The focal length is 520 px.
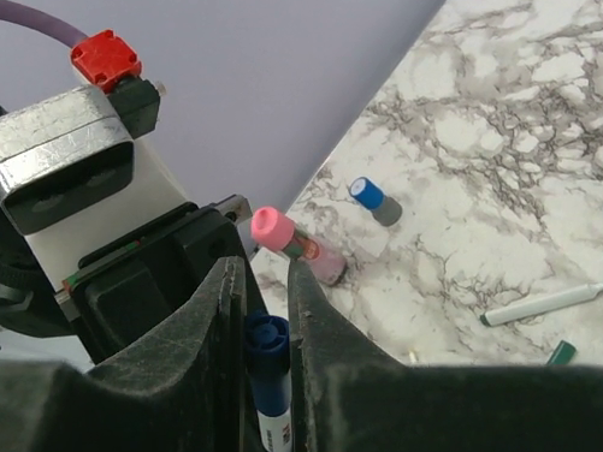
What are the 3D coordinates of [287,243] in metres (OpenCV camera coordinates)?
(-0.016, 0.019, 0.577)

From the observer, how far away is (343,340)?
8.7 cm

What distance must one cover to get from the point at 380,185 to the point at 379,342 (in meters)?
0.210

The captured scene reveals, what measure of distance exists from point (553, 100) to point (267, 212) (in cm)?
32.2

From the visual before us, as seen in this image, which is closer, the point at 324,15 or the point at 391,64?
the point at 324,15

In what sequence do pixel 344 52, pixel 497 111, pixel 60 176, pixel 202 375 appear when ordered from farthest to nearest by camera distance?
1. pixel 344 52
2. pixel 497 111
3. pixel 60 176
4. pixel 202 375

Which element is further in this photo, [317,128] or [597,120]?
[317,128]

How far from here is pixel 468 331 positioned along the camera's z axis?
480 millimetres

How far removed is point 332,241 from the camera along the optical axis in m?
0.679

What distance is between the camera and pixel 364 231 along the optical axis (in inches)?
25.43

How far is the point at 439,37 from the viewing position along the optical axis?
0.739m

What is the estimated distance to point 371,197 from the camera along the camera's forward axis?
58.9 cm

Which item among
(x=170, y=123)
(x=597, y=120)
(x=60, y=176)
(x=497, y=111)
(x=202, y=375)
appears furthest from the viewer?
(x=170, y=123)

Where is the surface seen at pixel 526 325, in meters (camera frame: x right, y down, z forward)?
(0.189, 0.083, 0.446)

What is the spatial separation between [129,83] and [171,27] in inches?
21.99

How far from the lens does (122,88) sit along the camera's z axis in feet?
0.556

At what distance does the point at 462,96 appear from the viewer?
2.117ft

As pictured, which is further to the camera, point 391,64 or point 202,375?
point 391,64

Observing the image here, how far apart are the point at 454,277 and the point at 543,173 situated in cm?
13.2

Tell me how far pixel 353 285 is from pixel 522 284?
200 mm

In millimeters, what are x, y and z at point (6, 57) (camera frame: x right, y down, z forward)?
(-354, -203, 605)

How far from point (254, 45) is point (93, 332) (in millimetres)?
626

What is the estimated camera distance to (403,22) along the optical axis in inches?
32.45
